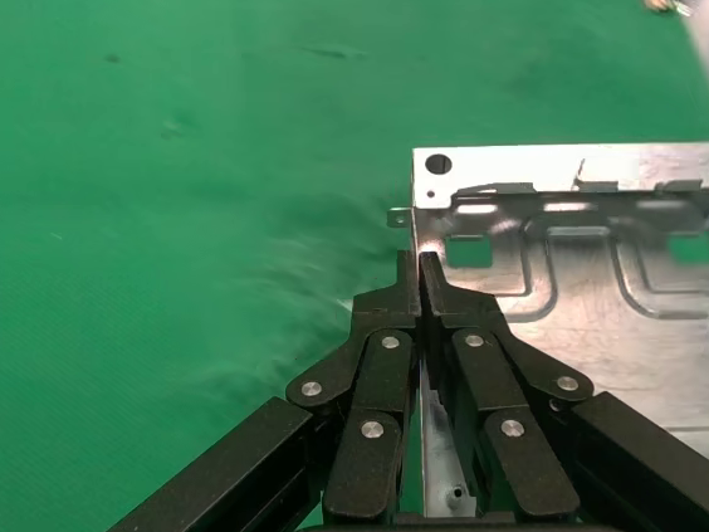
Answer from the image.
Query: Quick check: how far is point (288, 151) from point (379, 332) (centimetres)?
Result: About 11.2 cm.
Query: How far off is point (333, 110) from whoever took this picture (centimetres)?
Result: 22.3 cm, roughly.
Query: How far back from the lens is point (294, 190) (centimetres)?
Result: It's about 20.5 cm away.
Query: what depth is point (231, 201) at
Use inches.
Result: Roughly 7.8 in.
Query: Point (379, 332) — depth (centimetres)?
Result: Roughly 12.0 cm from the viewpoint.
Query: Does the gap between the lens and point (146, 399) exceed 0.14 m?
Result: Yes.
